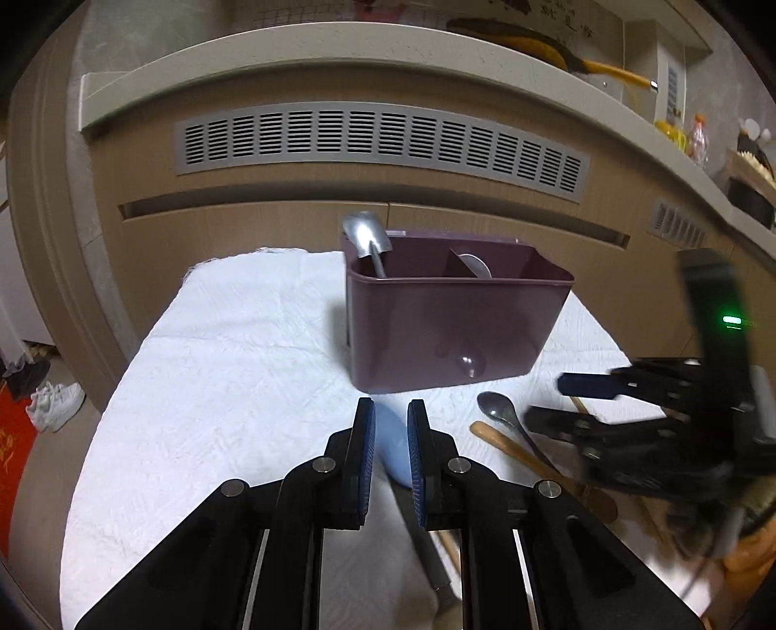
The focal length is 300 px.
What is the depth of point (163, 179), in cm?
29.9
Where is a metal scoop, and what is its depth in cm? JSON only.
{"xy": [366, 239], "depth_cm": 22.9}
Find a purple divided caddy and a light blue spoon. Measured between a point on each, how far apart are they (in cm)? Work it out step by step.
Purple divided caddy: pixel (451, 324), depth ≈ 20.8 cm
Light blue spoon: pixel (392, 451), depth ≈ 19.1 cm
Difference in the image plane ≈ 9.6 cm
Depth difference = 20.8 - 19.1 = 1.7 cm
Total distance = √(difference in the image plane² + depth difference²) = √(9.6² + 1.7²) = 9.7 cm
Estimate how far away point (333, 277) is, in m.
0.373
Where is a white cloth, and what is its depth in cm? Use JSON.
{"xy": [227, 369], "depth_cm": 24.1}
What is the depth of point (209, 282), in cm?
34.4
